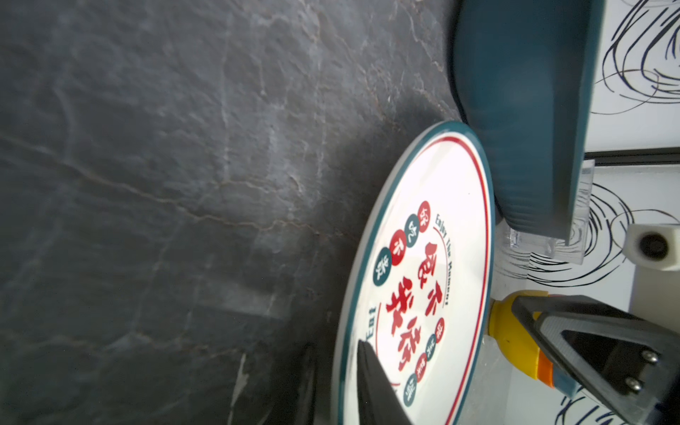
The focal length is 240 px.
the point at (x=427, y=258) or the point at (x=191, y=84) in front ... The point at (x=191, y=84).
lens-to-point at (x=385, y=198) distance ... 0.085 metres.
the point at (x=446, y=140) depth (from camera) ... 0.129 metres.
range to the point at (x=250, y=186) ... 0.073 metres.
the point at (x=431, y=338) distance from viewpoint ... 0.176 metres.
